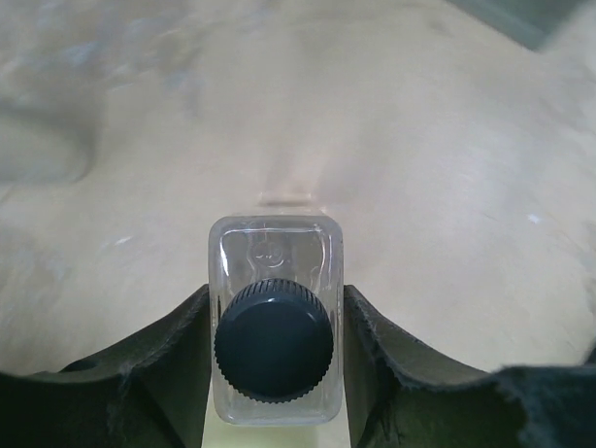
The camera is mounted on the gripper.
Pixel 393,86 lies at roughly 0.281 m from the camera.
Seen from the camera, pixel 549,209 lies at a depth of 0.293 m.
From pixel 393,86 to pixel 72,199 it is 0.256 m.
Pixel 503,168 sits 0.289 m from the camera.
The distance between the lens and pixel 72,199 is 0.285 m.
